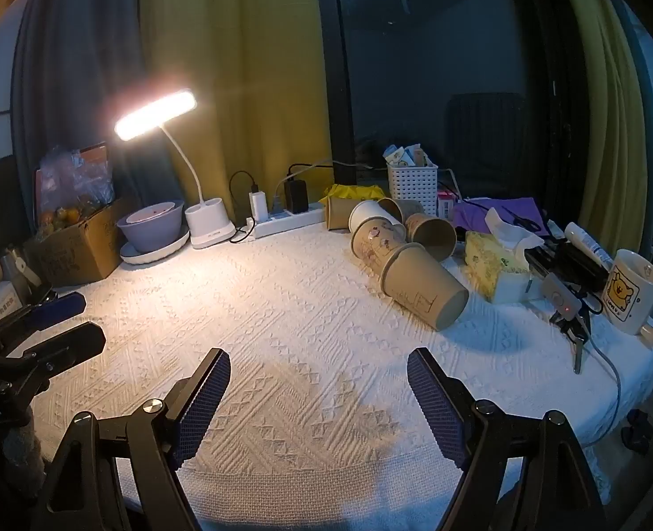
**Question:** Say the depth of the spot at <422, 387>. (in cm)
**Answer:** 9.7

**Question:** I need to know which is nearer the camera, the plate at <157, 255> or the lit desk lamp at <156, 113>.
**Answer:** lit desk lamp

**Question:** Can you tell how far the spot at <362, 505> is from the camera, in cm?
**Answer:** 13.0

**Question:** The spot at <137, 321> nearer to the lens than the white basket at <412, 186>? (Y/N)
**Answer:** Y

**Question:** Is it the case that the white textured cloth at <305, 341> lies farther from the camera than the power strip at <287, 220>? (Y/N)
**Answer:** N

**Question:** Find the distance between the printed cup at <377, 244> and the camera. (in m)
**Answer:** 0.353

